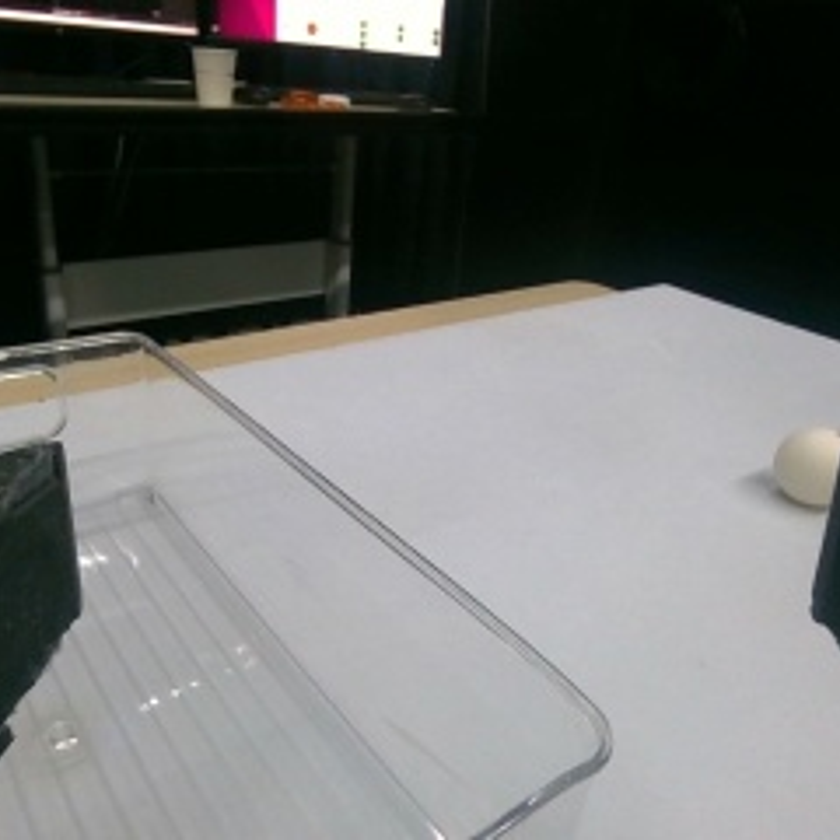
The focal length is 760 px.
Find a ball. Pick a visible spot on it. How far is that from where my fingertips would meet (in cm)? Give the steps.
Where the fingertips would meet: at (443, 471), depth ≈ 11.4 cm
Ball: at (810, 467), depth ≈ 37.6 cm
Forward = object depth - fingertip depth = 37.6 - 11.4 = 26.2 cm
Right of the fingertips ≈ 20.5 cm
Down from the fingertips ≈ 1.6 cm
Total distance = √(forward² + right² + down²) = √(26.2² + 20.5² + 1.6²) = 33.3 cm
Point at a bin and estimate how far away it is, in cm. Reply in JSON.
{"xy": [215, 645], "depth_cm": 27.6}
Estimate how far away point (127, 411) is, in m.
0.340
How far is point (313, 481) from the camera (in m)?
0.233
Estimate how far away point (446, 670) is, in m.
0.199
